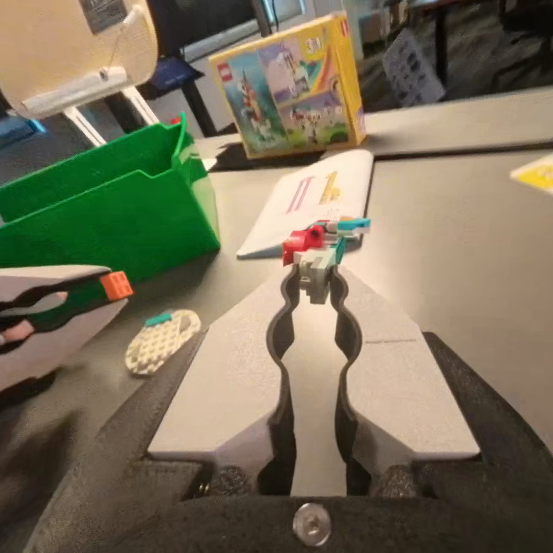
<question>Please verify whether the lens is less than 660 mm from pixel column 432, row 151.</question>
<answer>yes</answer>
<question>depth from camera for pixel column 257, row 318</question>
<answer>around 102 mm</answer>
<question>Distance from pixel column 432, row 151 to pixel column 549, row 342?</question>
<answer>around 276 mm</answer>
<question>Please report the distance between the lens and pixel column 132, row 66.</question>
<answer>around 463 mm</answer>
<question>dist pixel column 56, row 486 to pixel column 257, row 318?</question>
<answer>around 203 mm</answer>
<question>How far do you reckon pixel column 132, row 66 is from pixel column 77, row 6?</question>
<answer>around 91 mm</answer>
